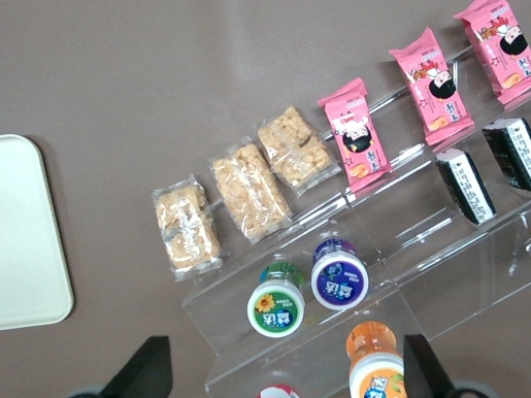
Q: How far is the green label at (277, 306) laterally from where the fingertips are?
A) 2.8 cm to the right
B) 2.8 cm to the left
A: B
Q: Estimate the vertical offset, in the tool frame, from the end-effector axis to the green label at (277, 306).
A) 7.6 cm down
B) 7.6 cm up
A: A
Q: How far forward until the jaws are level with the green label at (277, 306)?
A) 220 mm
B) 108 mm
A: A
